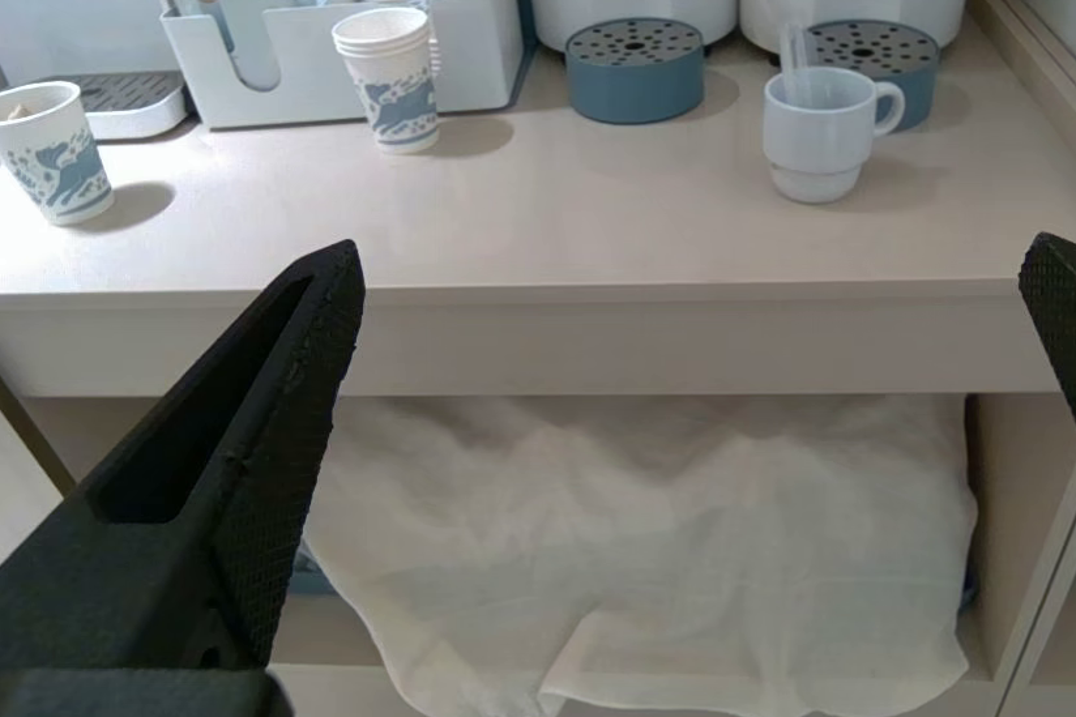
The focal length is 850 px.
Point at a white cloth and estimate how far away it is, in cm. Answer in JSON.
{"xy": [639, 540], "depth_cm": 83.3}
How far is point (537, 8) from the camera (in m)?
0.817
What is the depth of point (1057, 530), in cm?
67.9
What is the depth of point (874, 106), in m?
0.559
